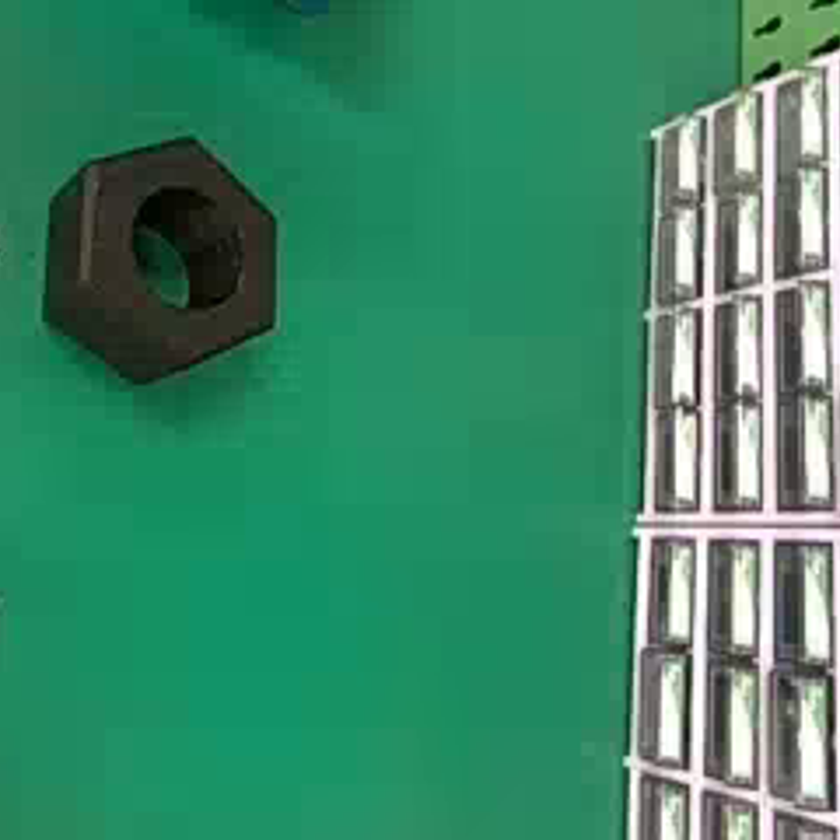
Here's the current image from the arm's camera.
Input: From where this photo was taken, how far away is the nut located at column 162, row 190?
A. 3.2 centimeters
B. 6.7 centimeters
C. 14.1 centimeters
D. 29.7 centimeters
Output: D
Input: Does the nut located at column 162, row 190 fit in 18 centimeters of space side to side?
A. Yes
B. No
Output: A
